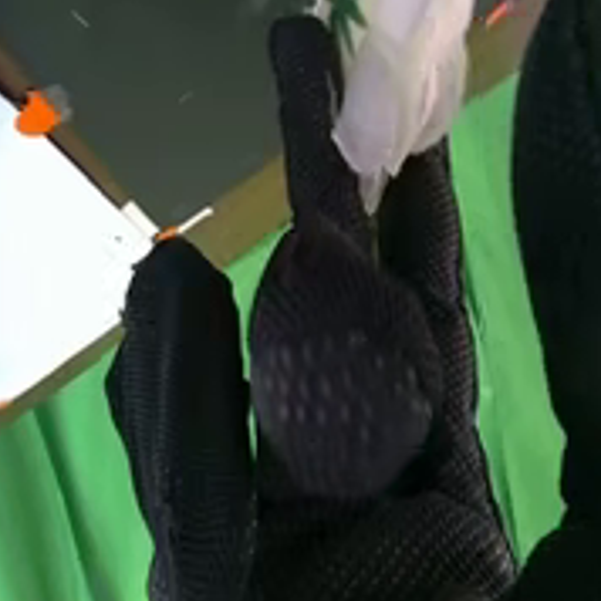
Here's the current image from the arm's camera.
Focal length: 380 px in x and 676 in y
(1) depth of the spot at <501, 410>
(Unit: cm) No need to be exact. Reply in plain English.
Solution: Relative to the camera, the spot at <501, 410> sits at a depth of 121 cm.
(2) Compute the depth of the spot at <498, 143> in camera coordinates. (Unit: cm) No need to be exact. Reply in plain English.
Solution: Along the camera's viewing axis, the spot at <498, 143> is 124 cm out.
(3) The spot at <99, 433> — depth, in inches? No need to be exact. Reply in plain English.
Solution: The range from the camera to the spot at <99, 433> is 50 in.
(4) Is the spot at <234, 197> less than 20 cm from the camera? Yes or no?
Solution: no
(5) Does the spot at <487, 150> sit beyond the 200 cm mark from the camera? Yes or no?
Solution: no
